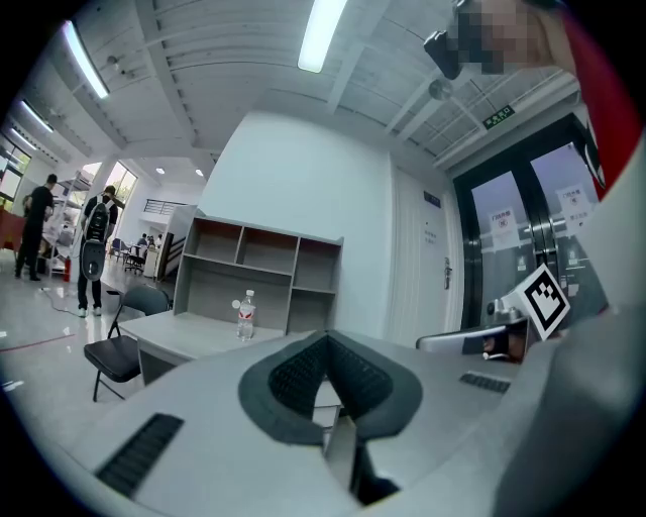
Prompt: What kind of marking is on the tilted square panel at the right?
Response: A black and white blocky marker pattern

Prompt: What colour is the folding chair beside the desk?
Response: The folding chair is black.

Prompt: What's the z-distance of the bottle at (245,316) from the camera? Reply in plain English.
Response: The depth is 57.8 cm.

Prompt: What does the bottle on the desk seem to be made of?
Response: Clear plastic

